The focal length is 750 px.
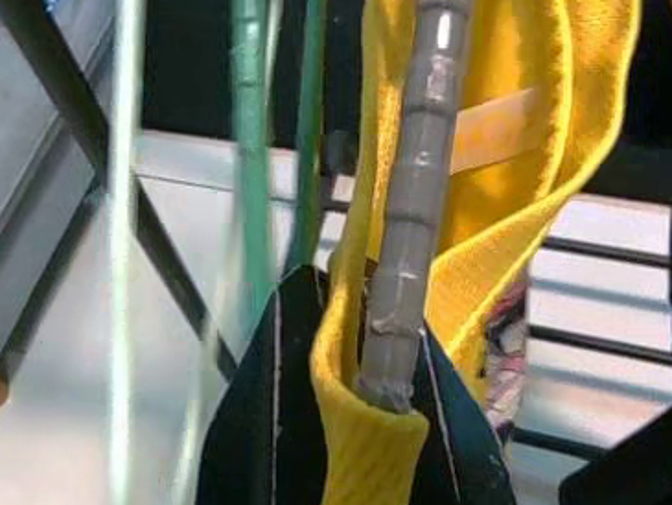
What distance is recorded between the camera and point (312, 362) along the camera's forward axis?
2.85 inches

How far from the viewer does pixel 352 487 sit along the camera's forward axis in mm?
65

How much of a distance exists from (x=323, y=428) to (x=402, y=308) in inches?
0.61

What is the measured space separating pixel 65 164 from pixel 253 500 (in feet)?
2.622

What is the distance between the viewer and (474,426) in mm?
78

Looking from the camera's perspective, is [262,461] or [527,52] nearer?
[262,461]

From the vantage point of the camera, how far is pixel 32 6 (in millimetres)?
264

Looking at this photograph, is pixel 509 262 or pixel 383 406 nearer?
pixel 383 406

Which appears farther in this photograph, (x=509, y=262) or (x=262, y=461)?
(x=509, y=262)

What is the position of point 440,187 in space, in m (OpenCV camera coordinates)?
(0.009, -0.006, 0.068)

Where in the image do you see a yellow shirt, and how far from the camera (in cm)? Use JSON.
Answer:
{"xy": [518, 102], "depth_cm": 12.7}

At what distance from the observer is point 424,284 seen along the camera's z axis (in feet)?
0.221

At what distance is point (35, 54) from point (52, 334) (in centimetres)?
80.2

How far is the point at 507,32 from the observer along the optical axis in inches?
5.15

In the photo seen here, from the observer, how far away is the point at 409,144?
0.223 feet

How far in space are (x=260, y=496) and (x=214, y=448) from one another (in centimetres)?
1.1

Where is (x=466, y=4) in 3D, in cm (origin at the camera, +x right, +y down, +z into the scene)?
(1.2, -2.4, 7.1)

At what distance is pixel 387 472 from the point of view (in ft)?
0.214
